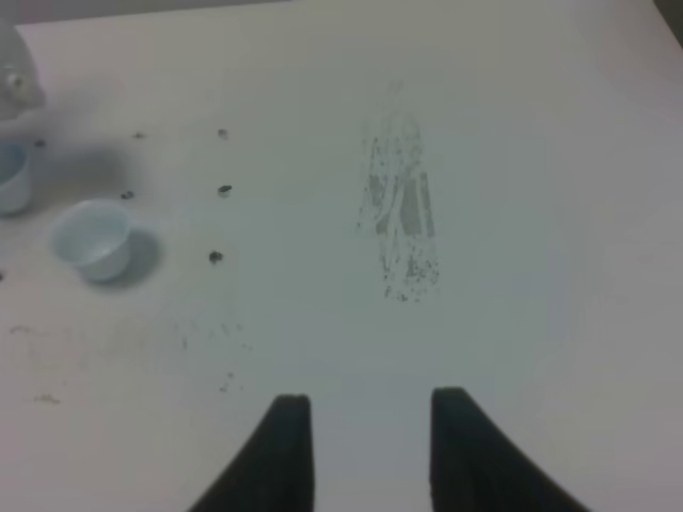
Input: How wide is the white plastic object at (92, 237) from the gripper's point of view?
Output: about 4.9 cm
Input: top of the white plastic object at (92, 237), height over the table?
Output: about 4.8 cm
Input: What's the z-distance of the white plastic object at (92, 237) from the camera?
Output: about 44.8 cm
